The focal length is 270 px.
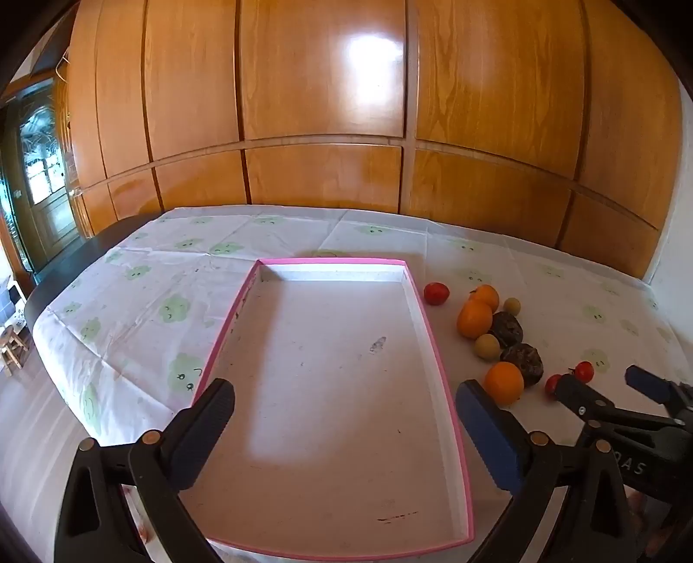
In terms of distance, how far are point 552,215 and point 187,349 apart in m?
0.687

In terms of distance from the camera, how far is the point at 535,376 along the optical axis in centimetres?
19.9

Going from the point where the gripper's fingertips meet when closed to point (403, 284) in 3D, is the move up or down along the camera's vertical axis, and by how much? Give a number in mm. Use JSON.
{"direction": "up", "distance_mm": 55}

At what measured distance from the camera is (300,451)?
0.168 meters

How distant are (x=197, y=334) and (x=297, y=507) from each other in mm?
205

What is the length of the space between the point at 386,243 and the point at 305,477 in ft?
1.163

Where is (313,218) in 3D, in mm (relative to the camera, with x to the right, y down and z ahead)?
(-59, -159, 493)

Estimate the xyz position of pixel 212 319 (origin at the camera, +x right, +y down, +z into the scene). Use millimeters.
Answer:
(-150, 21, 277)

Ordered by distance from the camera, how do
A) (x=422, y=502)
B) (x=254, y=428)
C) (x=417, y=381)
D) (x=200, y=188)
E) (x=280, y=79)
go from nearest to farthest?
(x=422, y=502), (x=254, y=428), (x=417, y=381), (x=280, y=79), (x=200, y=188)

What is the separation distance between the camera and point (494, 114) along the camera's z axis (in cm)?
34.8

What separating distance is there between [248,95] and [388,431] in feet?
2.173

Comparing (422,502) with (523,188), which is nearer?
(422,502)

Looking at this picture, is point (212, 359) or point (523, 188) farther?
point (523, 188)

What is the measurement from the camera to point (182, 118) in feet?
1.587

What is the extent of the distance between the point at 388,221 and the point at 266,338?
1.119 ft

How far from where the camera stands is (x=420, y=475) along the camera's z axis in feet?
0.501

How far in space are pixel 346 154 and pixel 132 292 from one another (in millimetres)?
474

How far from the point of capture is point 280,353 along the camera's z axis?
0.239 metres

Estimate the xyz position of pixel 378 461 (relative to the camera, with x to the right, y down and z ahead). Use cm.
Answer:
(2.4, 11.3, 16.3)

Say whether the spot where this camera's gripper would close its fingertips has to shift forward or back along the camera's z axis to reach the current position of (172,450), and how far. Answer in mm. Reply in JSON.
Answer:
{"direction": "back", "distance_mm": 73}

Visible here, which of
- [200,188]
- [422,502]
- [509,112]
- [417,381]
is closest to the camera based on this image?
[422,502]

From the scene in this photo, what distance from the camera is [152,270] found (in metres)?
0.372

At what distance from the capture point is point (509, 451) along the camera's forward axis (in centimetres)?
6.1

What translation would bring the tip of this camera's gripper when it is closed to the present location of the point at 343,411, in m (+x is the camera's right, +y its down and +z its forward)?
(0.000, 0.051, 0.065)

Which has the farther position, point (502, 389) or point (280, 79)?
point (280, 79)

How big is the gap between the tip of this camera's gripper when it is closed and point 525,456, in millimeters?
93

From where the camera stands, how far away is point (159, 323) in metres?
0.272
